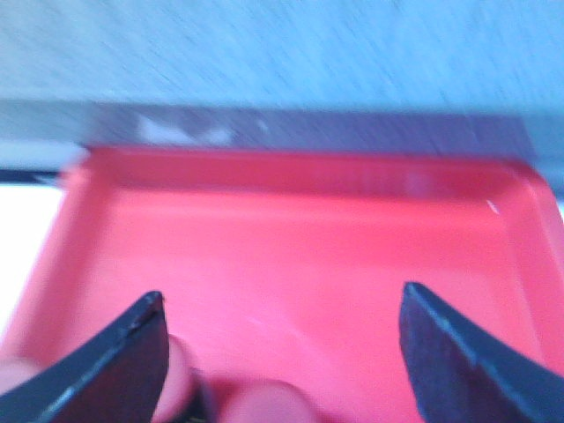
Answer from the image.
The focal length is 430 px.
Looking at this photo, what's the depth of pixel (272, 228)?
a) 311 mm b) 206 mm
a) 311 mm

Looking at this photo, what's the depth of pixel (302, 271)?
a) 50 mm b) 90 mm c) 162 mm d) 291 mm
d) 291 mm

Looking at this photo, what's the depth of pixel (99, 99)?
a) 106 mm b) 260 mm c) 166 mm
b) 260 mm

